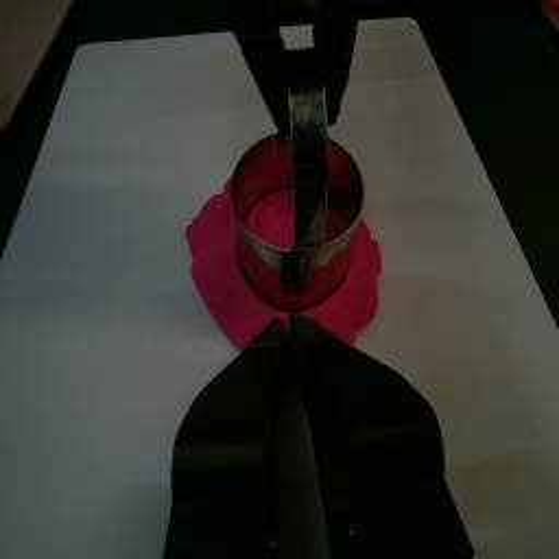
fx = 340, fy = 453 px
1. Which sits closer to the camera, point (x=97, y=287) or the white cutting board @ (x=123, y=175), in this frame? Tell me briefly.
Point (x=97, y=287) is nearer.
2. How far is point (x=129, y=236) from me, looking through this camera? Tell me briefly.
Approximately 18.5 cm.
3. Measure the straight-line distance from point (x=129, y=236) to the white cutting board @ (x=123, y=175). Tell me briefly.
Somewhere around 3.8 cm.
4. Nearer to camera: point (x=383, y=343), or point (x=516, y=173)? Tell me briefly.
It's point (x=383, y=343).
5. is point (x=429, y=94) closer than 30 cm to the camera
yes
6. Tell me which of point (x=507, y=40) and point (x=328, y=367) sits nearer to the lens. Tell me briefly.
Point (x=328, y=367) is closer to the camera.
